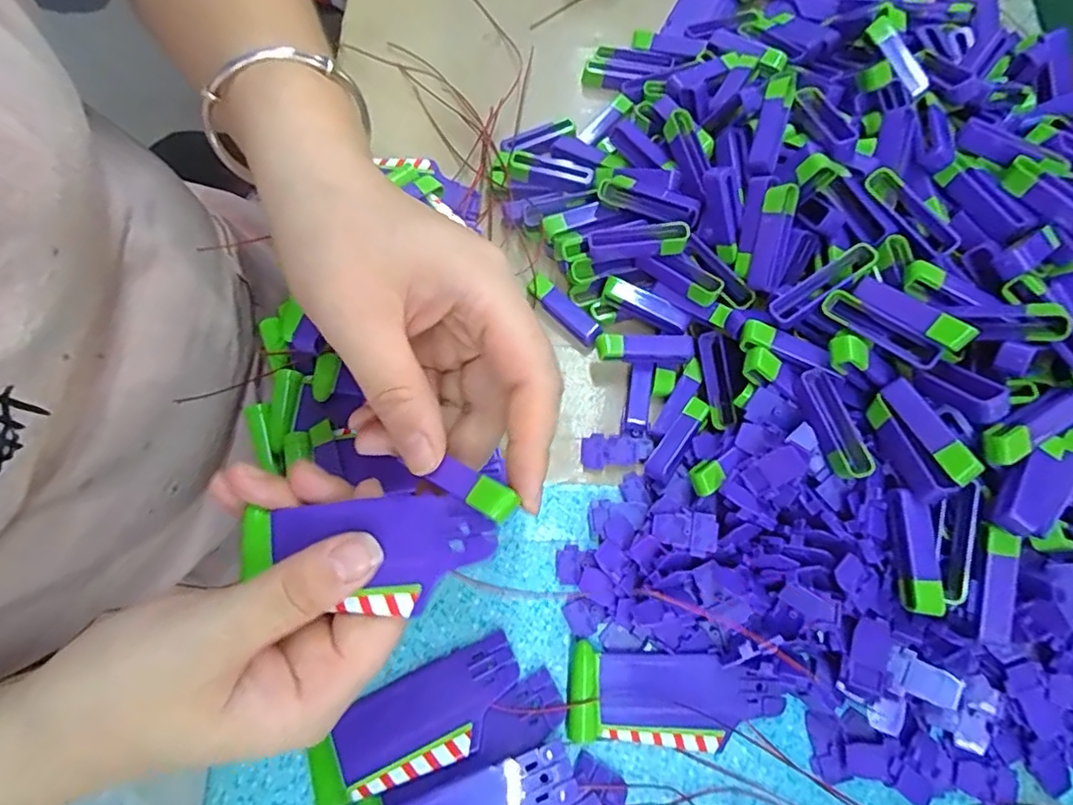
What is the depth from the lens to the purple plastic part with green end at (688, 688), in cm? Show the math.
Opposite edges: (567, 689), (784, 706)
Physical size across the view: about 9.1 cm
Size in pixels = sqrt((784 - 567)^2 + (706 - 689)^2) = 218 px
Focal length: about 590 px
Depth = focal length * physical size / size in pixels = 590 * 9.1 / 218 = 24.6 cm
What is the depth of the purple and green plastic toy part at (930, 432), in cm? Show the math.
Opposite edges: (889, 383), (974, 480)
Physical size across the view: about 4.9 cm
Size in pixels = sqrt((974 - 889)^2 + (480 - 383)^2) = 129 px
Depth = focal length * physical size / size in pixels = 590 * 4.9 / 129 = 22.4 cm
